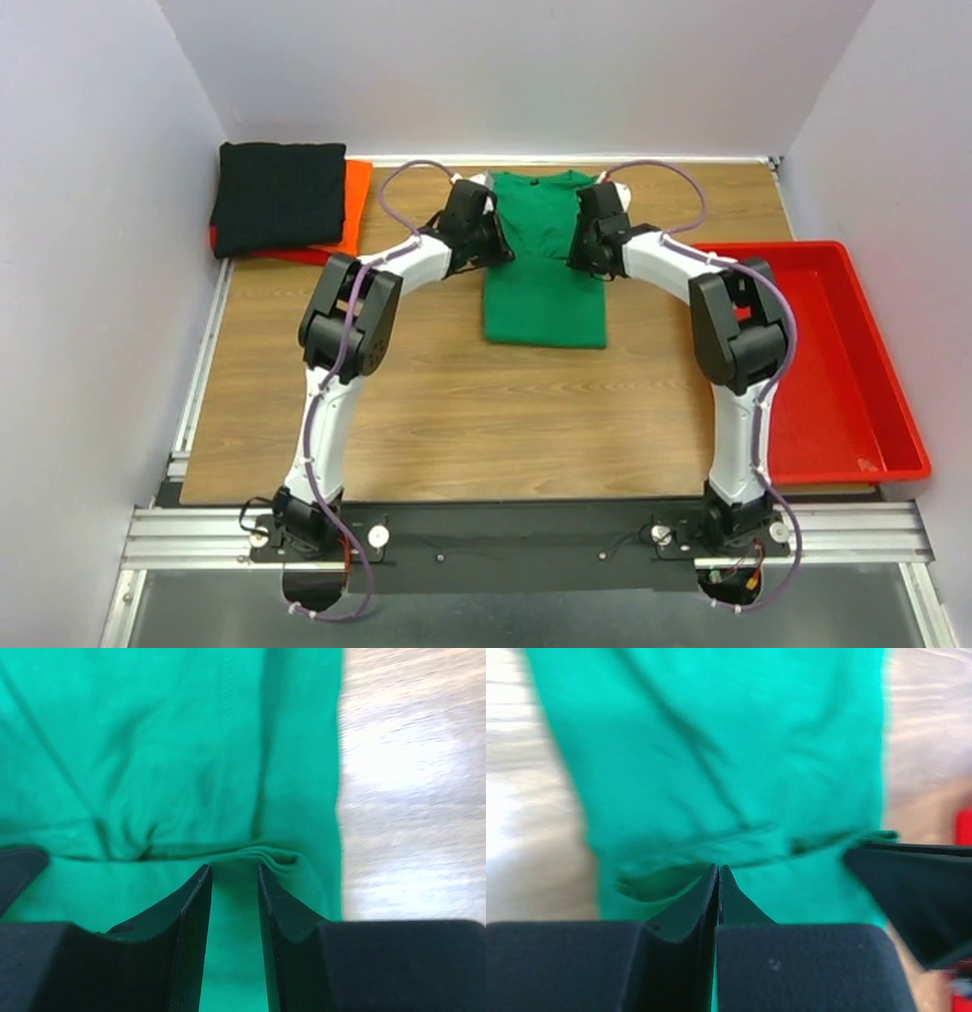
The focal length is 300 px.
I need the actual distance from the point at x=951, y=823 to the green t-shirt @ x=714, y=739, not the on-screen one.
approximately 31 centimetres
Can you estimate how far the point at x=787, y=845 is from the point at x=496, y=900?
approximately 15 centimetres
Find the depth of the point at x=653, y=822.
approximately 14 centimetres
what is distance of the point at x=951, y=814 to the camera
approximately 32 centimetres
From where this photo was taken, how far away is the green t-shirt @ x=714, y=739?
approximately 16 centimetres
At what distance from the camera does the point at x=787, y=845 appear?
approximately 19 centimetres
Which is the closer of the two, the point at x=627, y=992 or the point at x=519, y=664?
the point at x=627, y=992
